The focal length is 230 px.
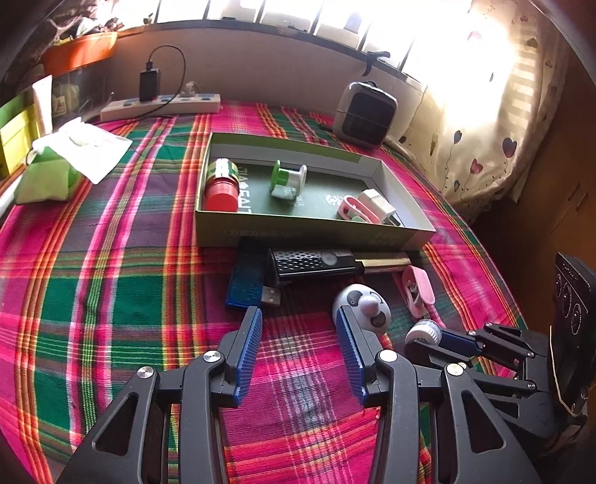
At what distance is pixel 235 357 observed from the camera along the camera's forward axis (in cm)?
7.8

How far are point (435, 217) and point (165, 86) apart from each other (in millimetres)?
681

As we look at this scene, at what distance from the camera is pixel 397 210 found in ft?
0.93

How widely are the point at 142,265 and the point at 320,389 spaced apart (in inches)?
5.91

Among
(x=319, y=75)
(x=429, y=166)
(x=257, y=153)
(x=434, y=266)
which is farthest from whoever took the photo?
(x=429, y=166)

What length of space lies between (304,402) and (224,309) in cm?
7.8

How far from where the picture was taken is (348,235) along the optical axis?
19.1 cm

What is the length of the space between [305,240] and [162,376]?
14.3 cm

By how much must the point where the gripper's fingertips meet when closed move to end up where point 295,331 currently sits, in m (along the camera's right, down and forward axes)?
(-0.001, 0.018, 0.016)

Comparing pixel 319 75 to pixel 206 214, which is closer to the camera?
pixel 206 214

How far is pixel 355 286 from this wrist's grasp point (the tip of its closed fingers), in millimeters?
56

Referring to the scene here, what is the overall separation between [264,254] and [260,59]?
0.55 metres

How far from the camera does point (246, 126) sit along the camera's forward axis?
1.149 feet

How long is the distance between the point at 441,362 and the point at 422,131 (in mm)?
686

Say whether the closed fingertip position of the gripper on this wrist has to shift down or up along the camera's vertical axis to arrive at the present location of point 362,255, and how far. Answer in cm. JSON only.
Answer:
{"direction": "up", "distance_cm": 3.2}

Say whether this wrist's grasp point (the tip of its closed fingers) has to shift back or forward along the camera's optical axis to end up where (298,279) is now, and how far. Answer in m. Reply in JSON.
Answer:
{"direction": "forward", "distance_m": 0.023}

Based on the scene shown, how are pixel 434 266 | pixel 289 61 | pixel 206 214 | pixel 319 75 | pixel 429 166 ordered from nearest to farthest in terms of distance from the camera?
1. pixel 206 214
2. pixel 434 266
3. pixel 289 61
4. pixel 319 75
5. pixel 429 166

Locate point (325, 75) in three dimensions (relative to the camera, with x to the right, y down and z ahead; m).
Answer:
(0.073, -0.469, 0.469)

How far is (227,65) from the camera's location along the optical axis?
1.344 ft

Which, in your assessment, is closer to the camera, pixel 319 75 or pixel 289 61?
pixel 289 61

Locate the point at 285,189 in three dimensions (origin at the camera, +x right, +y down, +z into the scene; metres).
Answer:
(-0.012, -0.065, 0.229)

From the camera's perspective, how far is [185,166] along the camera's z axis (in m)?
0.23

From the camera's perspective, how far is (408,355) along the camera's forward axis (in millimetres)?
149

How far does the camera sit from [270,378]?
0.12 meters

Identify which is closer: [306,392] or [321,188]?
[306,392]

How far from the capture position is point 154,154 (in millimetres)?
225

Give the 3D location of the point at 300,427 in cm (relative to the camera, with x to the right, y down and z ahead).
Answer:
(0.2, 10.2, 10.5)
